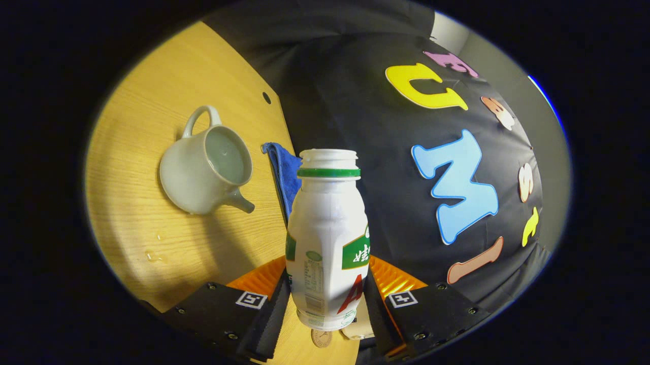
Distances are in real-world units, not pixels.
The distance of point (255, 92) from point (390, 142) is about 0.454 m.
Judging by eye, point (322, 273) is 0.085 m from the camera.
The distance of point (231, 229) from point (322, 273) is about 0.168 m.
Measured in 3D, the distance from point (403, 261) to point (346, 161) is 0.489 m.
The range from the camera to point (403, 261) is 0.415 m.
The depth of point (390, 142) is 0.434 m.
Out of point (231, 229) and point (346, 161), the one further from the camera is point (231, 229).
